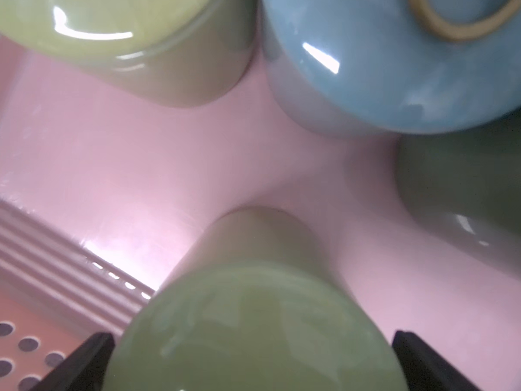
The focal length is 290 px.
You're looking through the wrist camera. How would you move to aim straight at the blue tea canister @ x=424, y=24 (cm)? Digits only. Use signs: + is right and down.
+3, -9
You're trying to reach the pink basket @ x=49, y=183. Move left or right?
left
Teleop check — nudging the hand 4.4 cm forward, would it still be short of the pink basket?
yes
